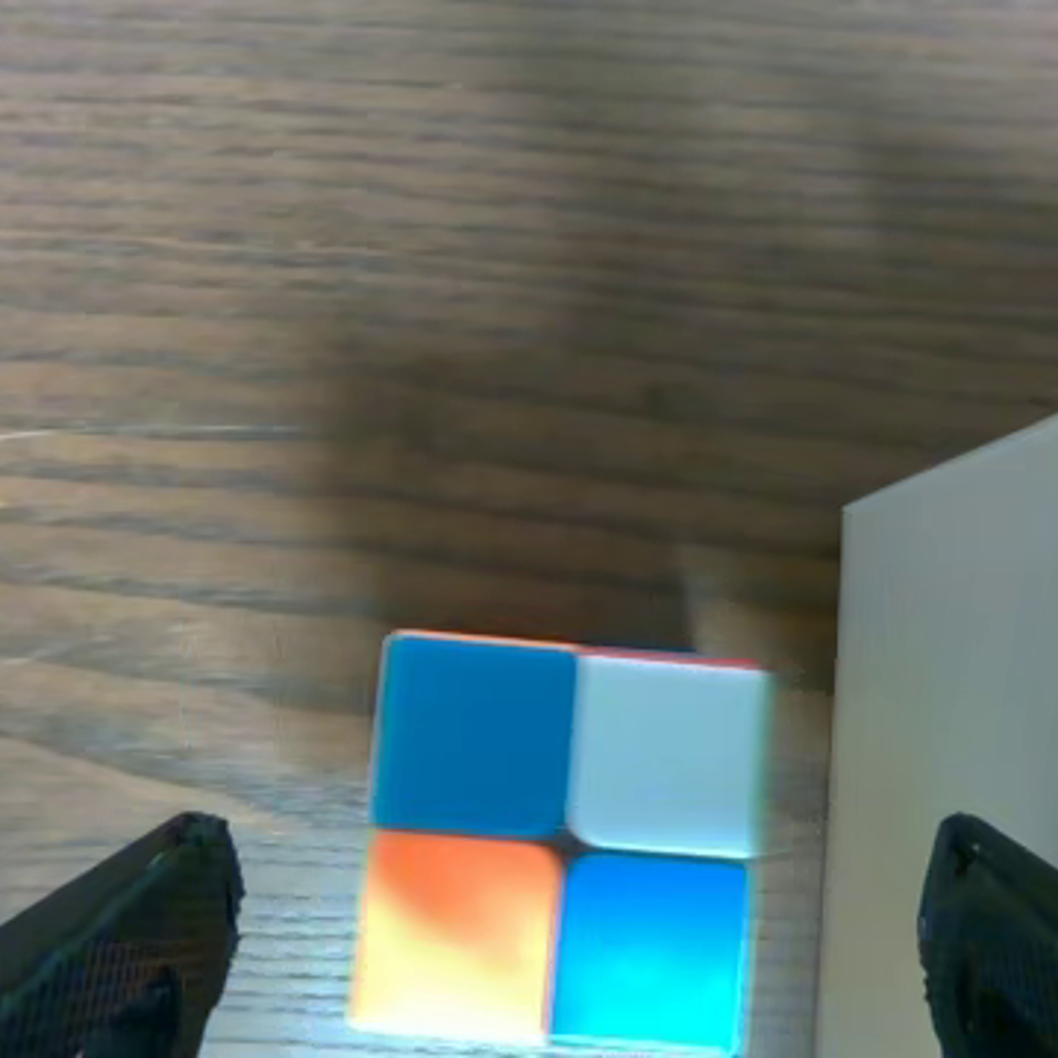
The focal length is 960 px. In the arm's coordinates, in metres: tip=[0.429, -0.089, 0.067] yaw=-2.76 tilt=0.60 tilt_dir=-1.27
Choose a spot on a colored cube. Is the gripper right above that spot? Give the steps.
Colored cube: pixel (459, 900)
Spot straight below the gripper: (541, 827)
Gap right in the image ≈ -0.010 m
Gap up in the image ≈ -0.009 m
Image right, in the arm's axes = (cos(yaw), sin(yaw)) = (cos(-2.76), sin(-2.76)) = (-0.928, -0.372)
Image up, in the arm's axes = (-sin(yaw), cos(yaw)) = (0.372, -0.928)
Move = gap right × image right + gap up × image up = -0.010 × (-0.928, -0.372) + (-0.009) × (0.372, -0.928) = (0.006, 0.012) m
Target = tip + move = (0.429, -0.089) + (0.006, 0.012) = (0.435, -0.077) m
Length of the move = √(0.006² + 0.012²) = 0.013 m
Lined up (within 0.02 m)? 0.013 < 0.02, so yes
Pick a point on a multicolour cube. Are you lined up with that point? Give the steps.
Multicolour cube: pixel (565, 753)
Spot straight below the gripper: (541, 827)
Gap right in the image ≈ 0.004 m
Gap up in the image ≈ 0.009 m
Image right, in the arm's axes = (cos(yaw), sin(yaw)) = (cos(-2.76), sin(-2.76)) = (-0.928, -0.372)
Image up, in the arm's axes = (-sin(yaw), cos(yaw)) = (0.372, -0.928)
Move = gap right × image right + gap up × image up = 0.004 × (-0.928, -0.372) + 0.009 × (0.372, -0.928) = (0.000, -0.010) m
Target = tip + move = (0.429, -0.089) + (0.000, -0.010) = (0.429, -0.099) m
Length of the move = √(0.000² + (-0.010)²) = 0.010 m
Lined up (within 0.02 m)? 0.010 < 0.02, so yes
